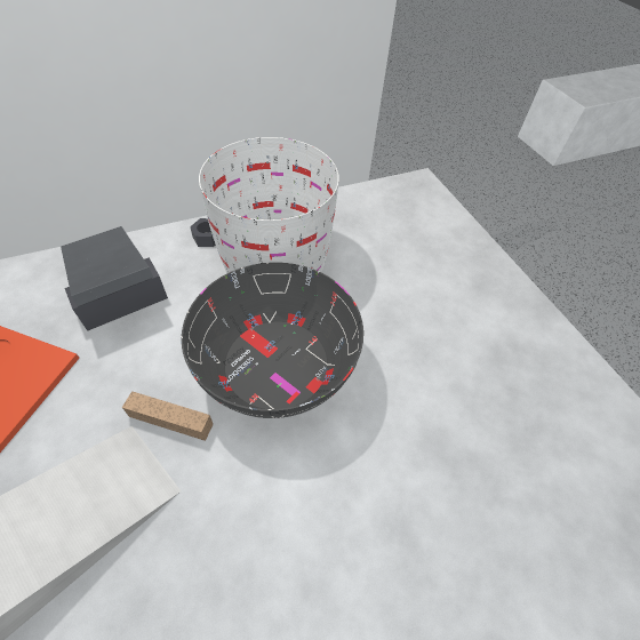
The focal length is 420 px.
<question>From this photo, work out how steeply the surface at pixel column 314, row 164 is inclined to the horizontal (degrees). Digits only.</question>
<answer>89</answer>
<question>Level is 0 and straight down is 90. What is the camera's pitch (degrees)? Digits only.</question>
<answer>53</answer>
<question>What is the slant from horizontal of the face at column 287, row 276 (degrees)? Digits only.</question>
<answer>77</answer>
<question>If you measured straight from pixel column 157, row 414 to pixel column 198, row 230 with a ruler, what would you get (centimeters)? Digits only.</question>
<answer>29.4</answer>
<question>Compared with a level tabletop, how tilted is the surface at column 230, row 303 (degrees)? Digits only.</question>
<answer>65</answer>
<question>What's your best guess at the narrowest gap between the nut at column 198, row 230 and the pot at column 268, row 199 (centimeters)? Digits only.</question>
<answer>1.3</answer>
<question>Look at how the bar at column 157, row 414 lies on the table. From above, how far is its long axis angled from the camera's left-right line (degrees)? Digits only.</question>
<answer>16</answer>
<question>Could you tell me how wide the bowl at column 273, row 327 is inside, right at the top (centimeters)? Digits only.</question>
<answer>18.5</answer>
